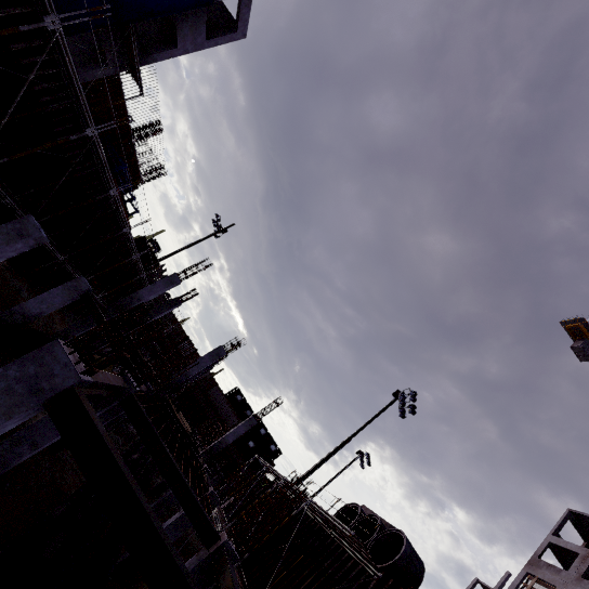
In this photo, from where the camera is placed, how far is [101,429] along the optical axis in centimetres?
430

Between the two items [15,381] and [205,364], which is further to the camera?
[205,364]

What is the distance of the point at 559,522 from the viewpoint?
36.5 m

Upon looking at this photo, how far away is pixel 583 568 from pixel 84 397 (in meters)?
45.2

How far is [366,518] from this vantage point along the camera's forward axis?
46.5 ft

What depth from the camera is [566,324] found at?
52.5m

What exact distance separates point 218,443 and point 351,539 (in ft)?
42.9

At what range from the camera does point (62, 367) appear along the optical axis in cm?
415

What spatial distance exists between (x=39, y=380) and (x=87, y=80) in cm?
2028

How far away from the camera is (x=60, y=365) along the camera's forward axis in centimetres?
415

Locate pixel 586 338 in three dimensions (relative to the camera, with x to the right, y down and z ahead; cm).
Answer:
(4090, 643, 5057)

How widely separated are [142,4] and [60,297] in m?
12.8

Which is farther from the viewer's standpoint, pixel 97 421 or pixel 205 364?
pixel 205 364

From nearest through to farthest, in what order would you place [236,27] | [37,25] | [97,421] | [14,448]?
[97,421]
[14,448]
[37,25]
[236,27]

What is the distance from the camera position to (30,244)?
9.32m

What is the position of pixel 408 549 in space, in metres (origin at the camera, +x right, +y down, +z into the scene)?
(3.96, 8.97, 11.96)

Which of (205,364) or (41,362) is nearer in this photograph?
(41,362)

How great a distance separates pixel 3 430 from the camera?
410 cm

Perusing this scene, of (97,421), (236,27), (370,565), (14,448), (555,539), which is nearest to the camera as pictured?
(97,421)

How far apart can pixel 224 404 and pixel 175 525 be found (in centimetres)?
3769

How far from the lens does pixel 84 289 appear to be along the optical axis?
13641mm

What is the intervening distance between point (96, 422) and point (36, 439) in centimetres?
532

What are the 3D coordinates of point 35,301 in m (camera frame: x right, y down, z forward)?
(-10.10, 0.32, 12.98)
